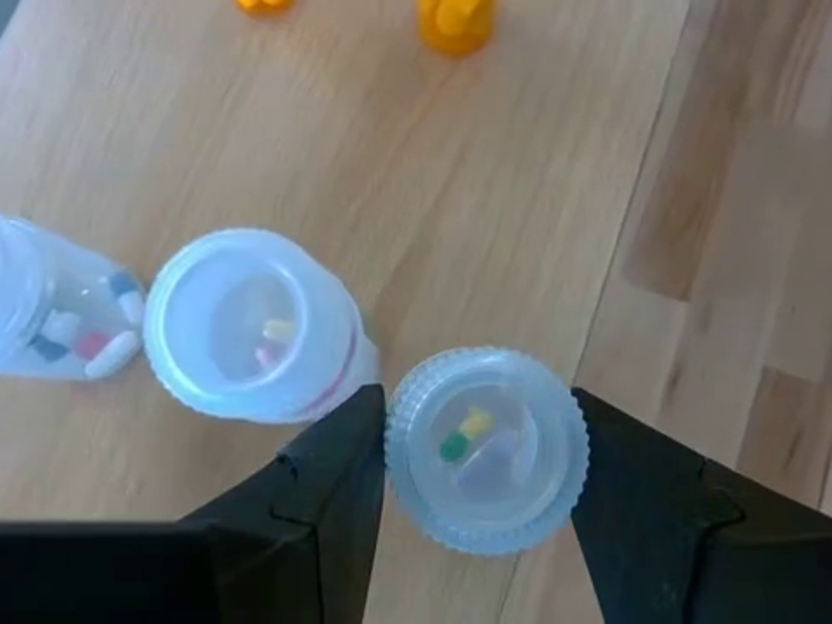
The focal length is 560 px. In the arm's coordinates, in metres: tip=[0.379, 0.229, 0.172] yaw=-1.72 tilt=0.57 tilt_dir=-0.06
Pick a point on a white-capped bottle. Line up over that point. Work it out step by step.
White-capped bottle: pixel (0, 300)
Where the gripper would land: (482, 415)
Error right in the image ≈ -0.091 m
Error up in the image ≈ 0.022 m
Image right, in the arm's axes = (cos(yaw), sin(yaw)) = (cos(-1.72), sin(-1.72)) = (-0.149, -0.989)
Image up, in the arm's axes = (-sin(yaw), cos(yaw)) = (0.989, -0.149)
Move = error right * image right + error up * image up = -0.091 * (-0.149, -0.989) + 0.022 * (0.989, -0.149) = (0.035, 0.087) m
Target = tip + move = (0.379, 0.229) + (0.035, 0.087) = (0.414, 0.316) m
Length of the move = sqrt(0.035^2 + 0.087^2) = 0.094 m
Already lined up (within 0.02 m)? 0.094 >= 0.02, so no
